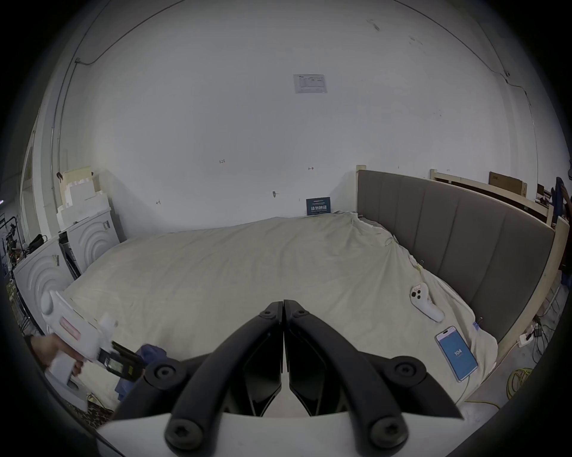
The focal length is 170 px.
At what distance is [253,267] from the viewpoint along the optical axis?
644 millimetres

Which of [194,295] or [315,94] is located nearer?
[194,295]

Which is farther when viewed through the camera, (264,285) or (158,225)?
(158,225)

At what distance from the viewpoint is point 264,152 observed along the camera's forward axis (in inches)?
42.20

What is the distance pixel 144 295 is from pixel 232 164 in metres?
0.961

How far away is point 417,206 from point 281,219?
2.759 ft

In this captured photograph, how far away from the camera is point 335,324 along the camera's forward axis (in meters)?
0.369

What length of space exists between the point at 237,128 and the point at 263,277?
3.258ft

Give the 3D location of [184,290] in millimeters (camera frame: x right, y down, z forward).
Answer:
(-373, 225, 525)

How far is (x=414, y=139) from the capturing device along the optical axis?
3.375 feet

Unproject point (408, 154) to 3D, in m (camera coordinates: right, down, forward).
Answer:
(1.011, -0.616, 1.080)

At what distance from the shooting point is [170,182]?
1099 millimetres

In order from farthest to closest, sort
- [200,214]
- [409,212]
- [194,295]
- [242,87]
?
[200,214], [242,87], [409,212], [194,295]

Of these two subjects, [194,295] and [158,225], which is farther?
[158,225]

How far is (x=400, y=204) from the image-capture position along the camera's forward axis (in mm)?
611

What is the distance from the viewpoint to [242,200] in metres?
1.184

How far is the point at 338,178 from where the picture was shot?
3.789ft

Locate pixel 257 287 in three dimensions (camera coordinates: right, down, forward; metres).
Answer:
(-0.095, 0.193, 0.536)

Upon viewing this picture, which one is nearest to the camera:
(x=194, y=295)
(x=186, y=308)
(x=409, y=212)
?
(x=186, y=308)

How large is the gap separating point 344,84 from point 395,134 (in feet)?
1.805

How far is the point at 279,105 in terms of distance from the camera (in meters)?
0.953

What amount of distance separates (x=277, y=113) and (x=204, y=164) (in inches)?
24.52

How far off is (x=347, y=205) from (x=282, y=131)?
712mm
